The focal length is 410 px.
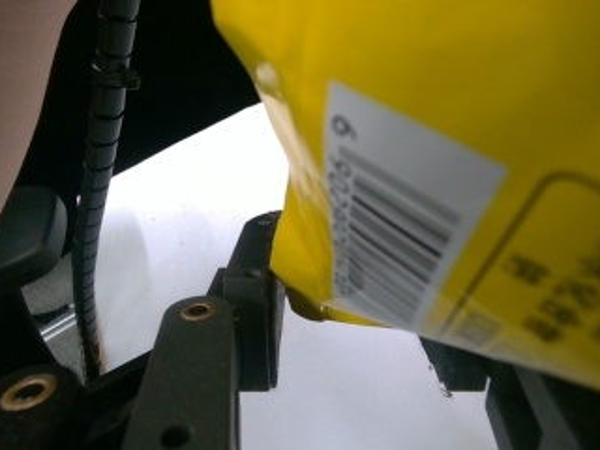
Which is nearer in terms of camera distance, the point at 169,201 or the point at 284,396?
the point at 284,396

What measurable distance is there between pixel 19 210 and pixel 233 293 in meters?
0.242

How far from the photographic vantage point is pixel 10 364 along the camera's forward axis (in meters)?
0.299

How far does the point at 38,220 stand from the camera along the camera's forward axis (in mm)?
252

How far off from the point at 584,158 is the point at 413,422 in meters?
0.176

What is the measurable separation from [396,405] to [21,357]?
0.275 metres

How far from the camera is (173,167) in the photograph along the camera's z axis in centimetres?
36.7

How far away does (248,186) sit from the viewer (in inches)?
12.69

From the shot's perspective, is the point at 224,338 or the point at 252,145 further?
the point at 252,145

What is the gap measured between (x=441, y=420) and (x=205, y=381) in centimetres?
15.7

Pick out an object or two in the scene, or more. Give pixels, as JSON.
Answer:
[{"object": "yellow snack bag", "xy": [518, 141]}, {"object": "white barcode label", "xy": [404, 225]}]

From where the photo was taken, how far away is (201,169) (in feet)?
1.161

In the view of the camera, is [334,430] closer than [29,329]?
Yes

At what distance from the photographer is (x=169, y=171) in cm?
36.6

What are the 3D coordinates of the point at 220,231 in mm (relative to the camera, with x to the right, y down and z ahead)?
(-58, 5, 299)

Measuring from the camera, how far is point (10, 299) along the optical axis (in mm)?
279

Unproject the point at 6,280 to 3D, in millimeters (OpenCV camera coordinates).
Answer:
(-164, 31, 232)

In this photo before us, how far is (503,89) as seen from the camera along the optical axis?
3.7cm
